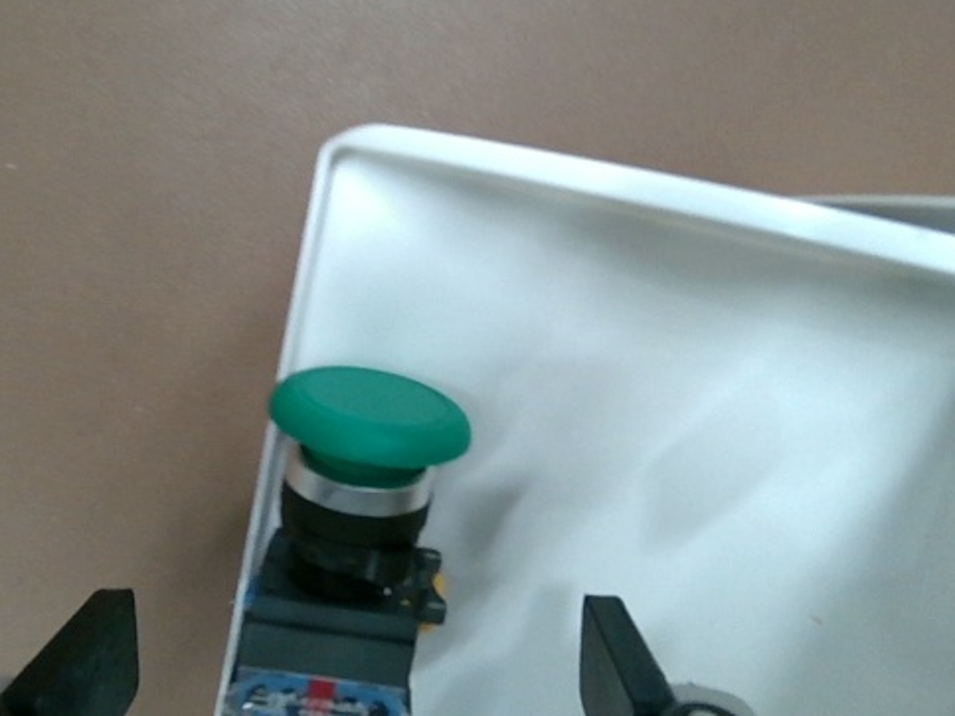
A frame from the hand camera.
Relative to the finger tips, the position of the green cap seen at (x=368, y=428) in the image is higher.
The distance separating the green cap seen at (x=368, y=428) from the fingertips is 45 mm.
